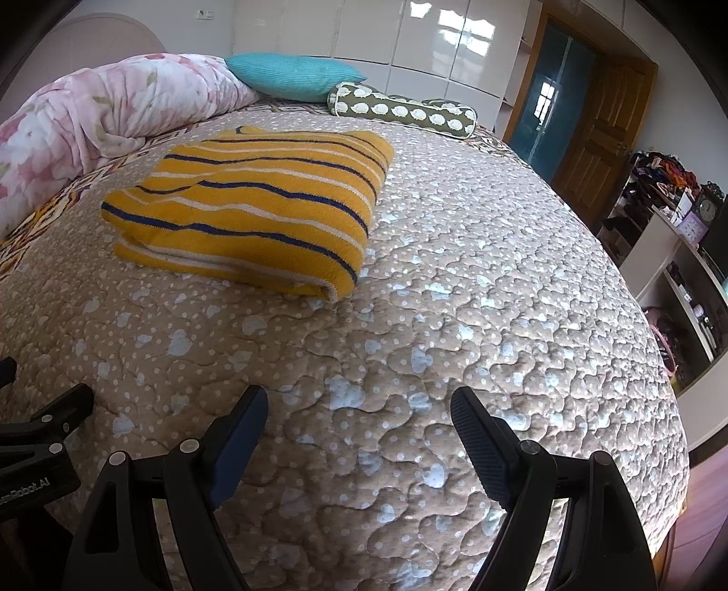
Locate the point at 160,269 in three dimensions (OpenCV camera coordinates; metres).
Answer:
(-0.147, -0.032, 0.167)

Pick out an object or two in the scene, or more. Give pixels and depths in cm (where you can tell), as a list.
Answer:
- turquoise pillow (291, 75)
- green patterned bolster (405, 112): 59.5 cm

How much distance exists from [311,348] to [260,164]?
14.7cm

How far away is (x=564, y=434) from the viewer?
0.417 feet

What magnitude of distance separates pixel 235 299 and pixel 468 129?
78.5 cm

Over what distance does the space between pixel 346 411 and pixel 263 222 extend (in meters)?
0.12

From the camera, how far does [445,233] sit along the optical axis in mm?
252

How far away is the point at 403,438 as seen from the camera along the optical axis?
12.1 cm

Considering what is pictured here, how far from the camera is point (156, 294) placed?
0.497ft

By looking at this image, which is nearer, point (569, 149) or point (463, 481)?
point (463, 481)

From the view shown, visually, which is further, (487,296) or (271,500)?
(487,296)

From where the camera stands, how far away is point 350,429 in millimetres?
120

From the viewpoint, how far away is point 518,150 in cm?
228.7

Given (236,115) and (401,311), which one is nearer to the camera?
(401,311)

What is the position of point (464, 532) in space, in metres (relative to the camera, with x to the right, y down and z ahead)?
(0.049, 0.102, 0.093)

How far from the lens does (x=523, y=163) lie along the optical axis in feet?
2.18

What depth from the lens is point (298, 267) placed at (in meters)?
0.15

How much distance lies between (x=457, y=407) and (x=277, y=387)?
8.3 cm
